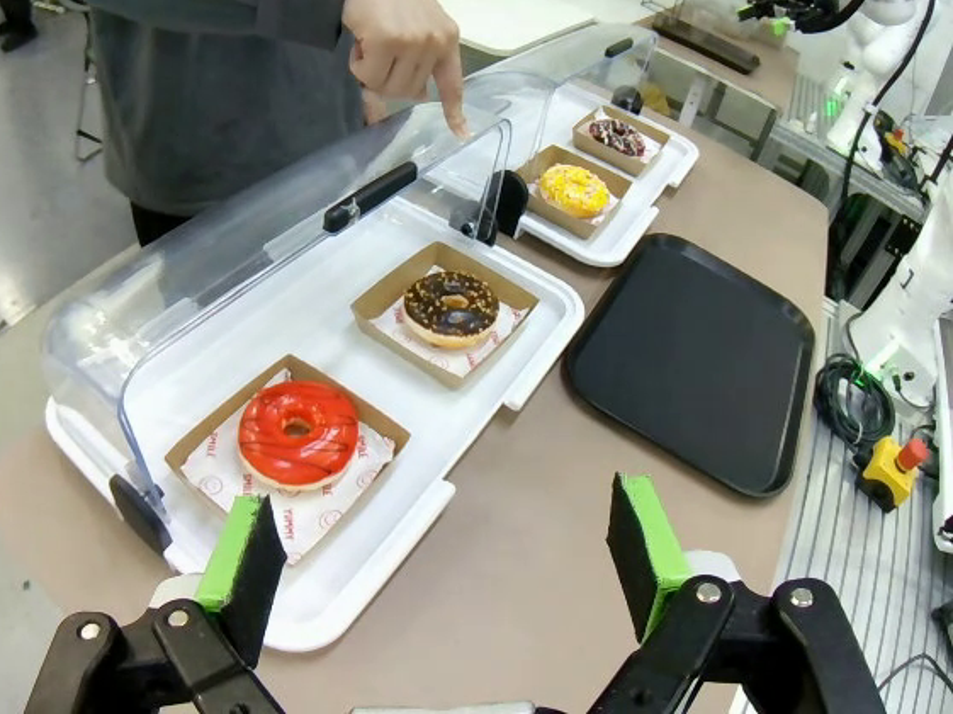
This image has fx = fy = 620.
Which side of the frame, left or right, would you cut away to lose the chocolate donut at [452, 306] while keeping the red donut at [298, 425]?
right

The arm must reach the red donut at [298, 425], starting from the chocolate donut at [452, 306]; which direction across the image is that, right or left?
left

